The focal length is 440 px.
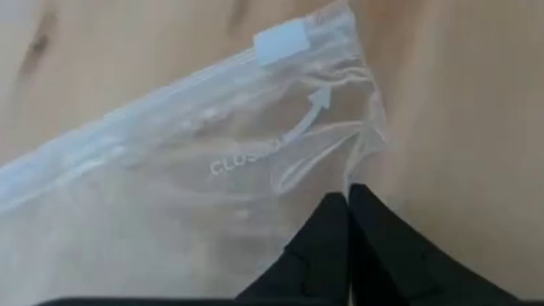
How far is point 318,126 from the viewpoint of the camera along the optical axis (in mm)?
123

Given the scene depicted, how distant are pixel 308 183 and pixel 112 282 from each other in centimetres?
6.3

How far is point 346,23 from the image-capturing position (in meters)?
0.127

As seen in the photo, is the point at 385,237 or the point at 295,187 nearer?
the point at 385,237

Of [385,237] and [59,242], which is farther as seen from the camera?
[59,242]

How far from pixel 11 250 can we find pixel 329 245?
11.3cm

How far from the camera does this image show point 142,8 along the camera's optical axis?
5.89 inches

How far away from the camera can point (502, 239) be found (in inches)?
4.07

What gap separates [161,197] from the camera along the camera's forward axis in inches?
5.20

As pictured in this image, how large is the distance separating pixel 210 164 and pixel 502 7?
3.65 inches

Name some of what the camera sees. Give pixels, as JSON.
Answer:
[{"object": "clear zip bag", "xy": [137, 217]}]

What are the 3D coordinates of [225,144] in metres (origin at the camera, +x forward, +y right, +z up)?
(0.130, -0.013, 0.003)

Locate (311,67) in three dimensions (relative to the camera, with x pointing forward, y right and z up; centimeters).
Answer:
(12.7, 1.2, 2.5)

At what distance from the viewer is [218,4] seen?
5.57 inches

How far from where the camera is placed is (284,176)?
123 millimetres

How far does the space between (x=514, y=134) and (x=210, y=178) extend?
83 millimetres

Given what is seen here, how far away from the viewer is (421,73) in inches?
4.64

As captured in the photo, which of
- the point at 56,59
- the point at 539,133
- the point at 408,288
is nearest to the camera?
the point at 408,288
